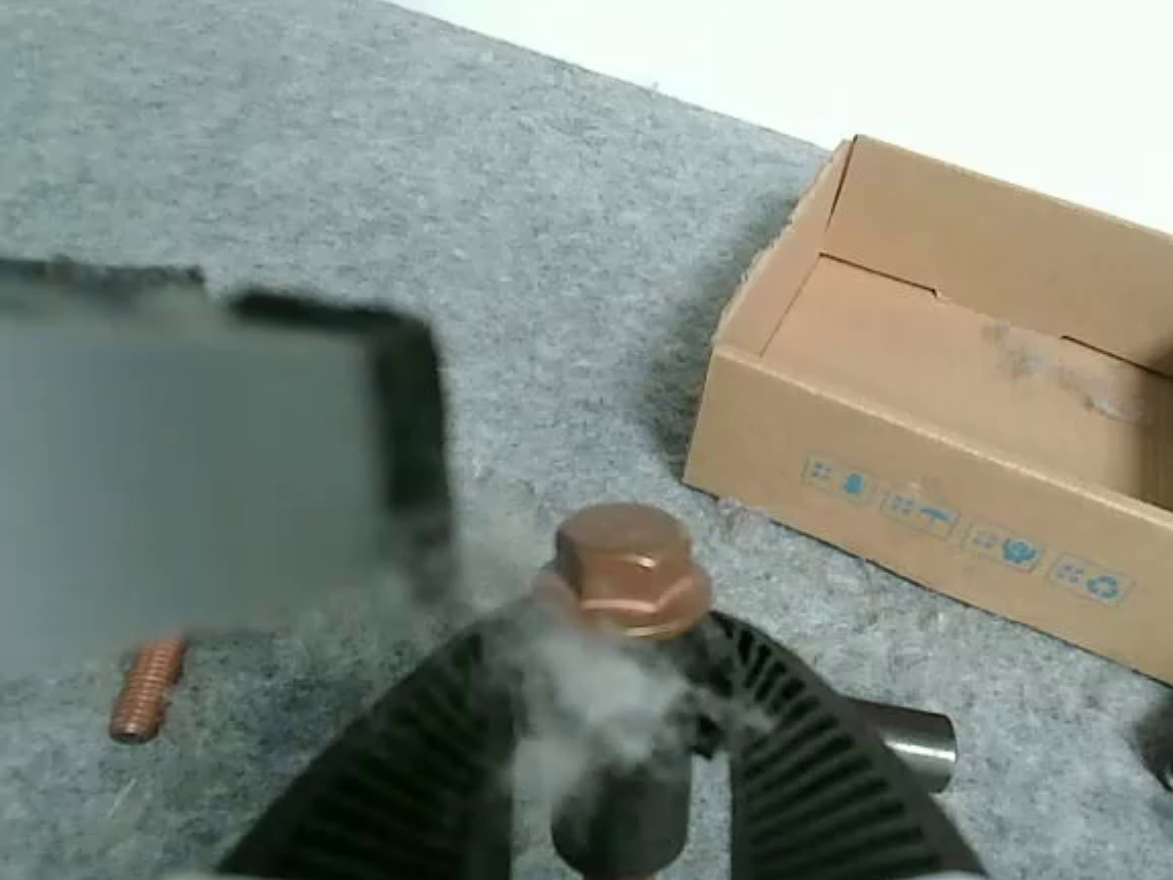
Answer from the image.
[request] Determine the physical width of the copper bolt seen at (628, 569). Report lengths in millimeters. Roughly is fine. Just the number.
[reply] 14
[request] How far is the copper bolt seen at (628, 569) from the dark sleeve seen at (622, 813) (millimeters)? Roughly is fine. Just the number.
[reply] 31
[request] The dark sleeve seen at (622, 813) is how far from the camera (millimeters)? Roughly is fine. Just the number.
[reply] 107
